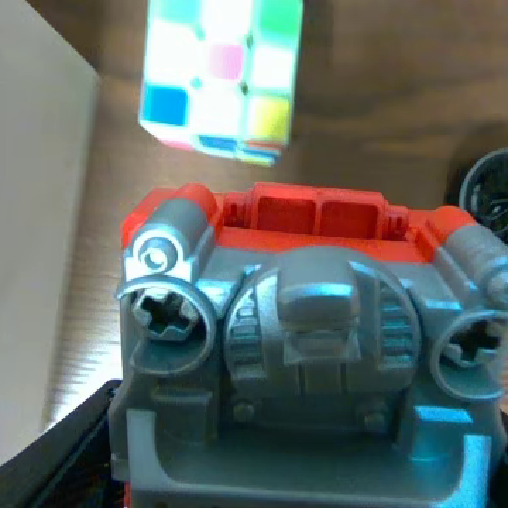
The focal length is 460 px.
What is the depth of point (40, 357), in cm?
20.9
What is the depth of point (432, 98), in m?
0.234
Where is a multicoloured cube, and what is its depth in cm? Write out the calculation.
Position in the image: (222, 43)
Opposite edges: (144, 68), (293, 83)
Apparent size = sqrt((293 - 144)^2 + (83 - 68)^2) = 150 px
True size: about 5.5 cm
Distance = focal length * true size / apparent size = 460 * 5.5 / 150 = 16.9 cm
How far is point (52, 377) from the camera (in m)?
0.227
